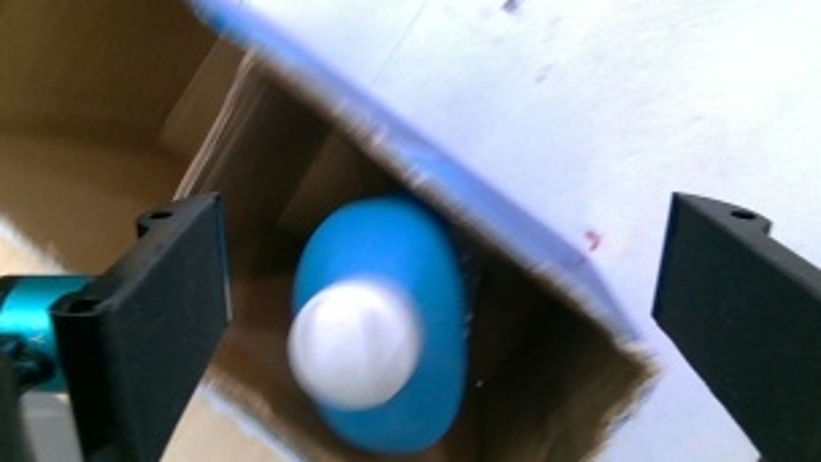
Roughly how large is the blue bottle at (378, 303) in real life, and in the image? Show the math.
Physical size ≈ 8.0 cm
Edge pixels: (378, 198), (378, 449)
Apparent size = 449 - 198 = 251 px
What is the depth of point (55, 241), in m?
0.203
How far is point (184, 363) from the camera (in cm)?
8.9
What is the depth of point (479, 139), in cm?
32.9
